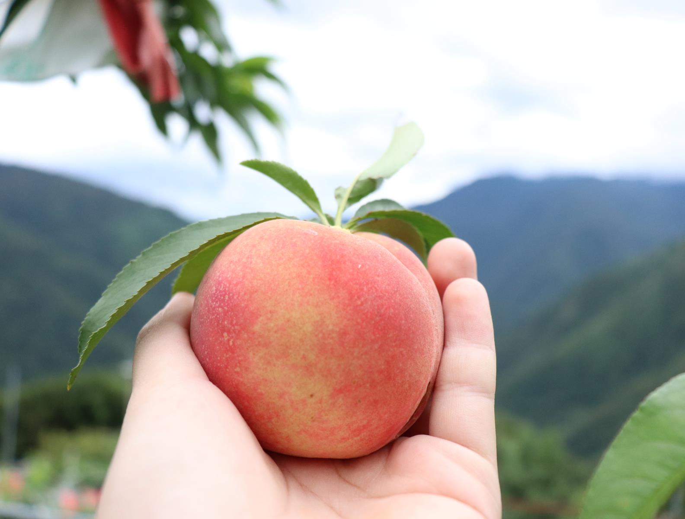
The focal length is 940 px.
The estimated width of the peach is 8.0 cm.
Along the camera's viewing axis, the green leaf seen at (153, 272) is 29.8 cm out.
